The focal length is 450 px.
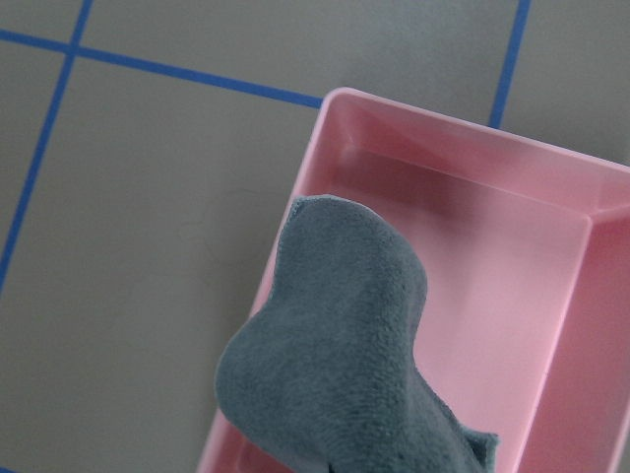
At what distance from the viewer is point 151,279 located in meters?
0.415

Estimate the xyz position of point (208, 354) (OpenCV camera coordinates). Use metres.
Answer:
(-0.096, 0.106, 0.405)

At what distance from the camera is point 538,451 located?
1.161ft

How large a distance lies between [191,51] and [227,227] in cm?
17.0

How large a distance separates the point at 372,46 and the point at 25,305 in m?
0.400

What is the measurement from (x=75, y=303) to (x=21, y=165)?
144 mm

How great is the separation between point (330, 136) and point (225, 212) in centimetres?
12.9

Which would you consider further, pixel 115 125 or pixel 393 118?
pixel 115 125

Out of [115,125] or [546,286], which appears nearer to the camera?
[546,286]

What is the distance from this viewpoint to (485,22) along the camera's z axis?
0.402 metres

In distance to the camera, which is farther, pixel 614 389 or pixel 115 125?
pixel 115 125

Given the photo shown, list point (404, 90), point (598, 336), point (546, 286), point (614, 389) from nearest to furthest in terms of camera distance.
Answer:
point (614, 389) → point (598, 336) → point (546, 286) → point (404, 90)

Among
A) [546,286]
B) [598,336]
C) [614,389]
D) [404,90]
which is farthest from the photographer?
[404,90]

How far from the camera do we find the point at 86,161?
42.9 cm

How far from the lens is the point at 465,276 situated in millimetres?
385

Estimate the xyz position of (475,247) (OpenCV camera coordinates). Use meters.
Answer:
(0.135, 0.011, 0.386)

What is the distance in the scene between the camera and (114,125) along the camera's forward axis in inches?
16.89

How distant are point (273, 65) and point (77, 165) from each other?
0.679 feet

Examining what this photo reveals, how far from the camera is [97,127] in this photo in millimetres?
430

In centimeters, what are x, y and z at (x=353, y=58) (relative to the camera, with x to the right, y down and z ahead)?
(3.4, -15.9, 41.1)

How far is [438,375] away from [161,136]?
326 mm

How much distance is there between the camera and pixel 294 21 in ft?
1.375

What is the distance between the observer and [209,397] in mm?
402
